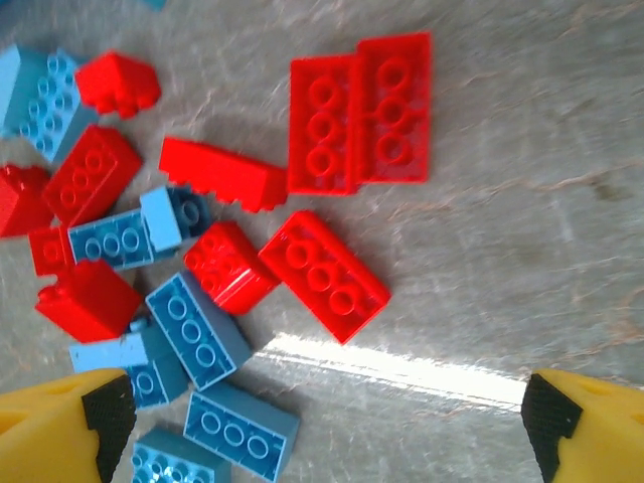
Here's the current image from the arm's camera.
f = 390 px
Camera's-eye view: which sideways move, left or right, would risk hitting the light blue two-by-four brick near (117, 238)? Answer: left
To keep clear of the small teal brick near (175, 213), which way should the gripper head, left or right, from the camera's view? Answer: right
